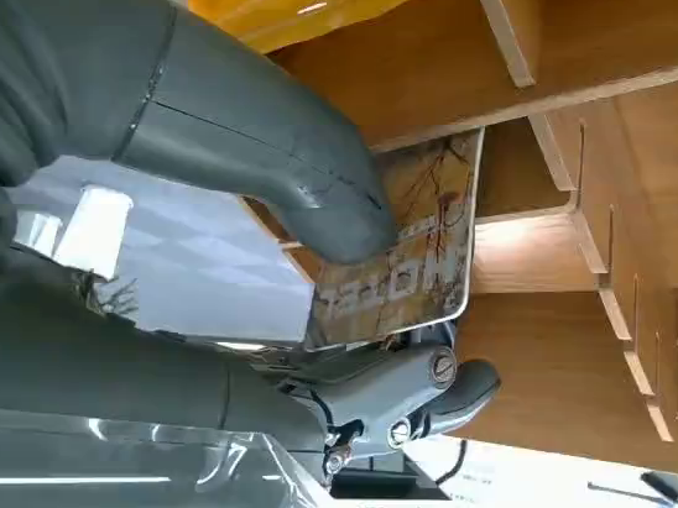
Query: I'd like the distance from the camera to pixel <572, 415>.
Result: 21.5 cm
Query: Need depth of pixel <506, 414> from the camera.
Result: 23.4 cm
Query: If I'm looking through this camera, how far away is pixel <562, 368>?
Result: 22.5 cm
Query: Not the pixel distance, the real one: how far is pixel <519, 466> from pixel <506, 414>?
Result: 541.1 cm
